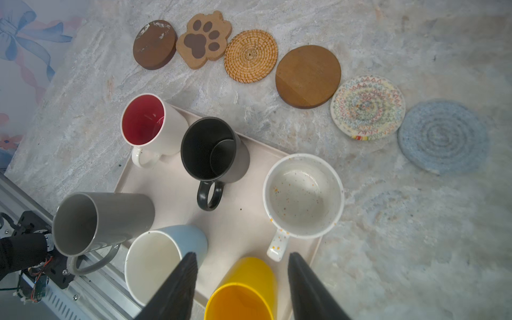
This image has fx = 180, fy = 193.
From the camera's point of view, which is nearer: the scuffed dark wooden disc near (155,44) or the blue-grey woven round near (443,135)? blue-grey woven round
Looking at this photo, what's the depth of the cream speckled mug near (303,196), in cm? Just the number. 28
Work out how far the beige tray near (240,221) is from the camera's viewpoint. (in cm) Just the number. 31
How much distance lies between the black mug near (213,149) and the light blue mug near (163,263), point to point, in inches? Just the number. 7
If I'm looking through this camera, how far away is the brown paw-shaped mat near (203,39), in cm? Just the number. 38
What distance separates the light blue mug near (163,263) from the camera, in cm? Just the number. 28
